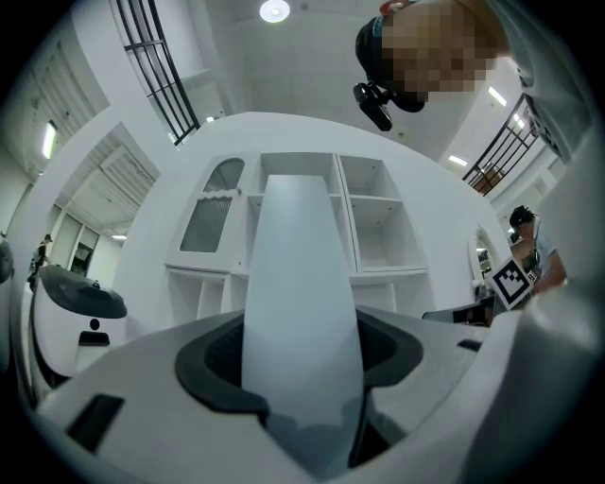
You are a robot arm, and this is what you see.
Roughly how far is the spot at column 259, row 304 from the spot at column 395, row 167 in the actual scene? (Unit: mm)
1479 mm
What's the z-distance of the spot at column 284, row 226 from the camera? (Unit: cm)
11.6 cm
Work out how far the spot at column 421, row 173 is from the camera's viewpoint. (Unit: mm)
1060 mm
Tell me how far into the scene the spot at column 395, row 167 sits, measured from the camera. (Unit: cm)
106.5 cm
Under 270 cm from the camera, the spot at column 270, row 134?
Yes
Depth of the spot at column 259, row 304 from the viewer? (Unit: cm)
8.5 cm
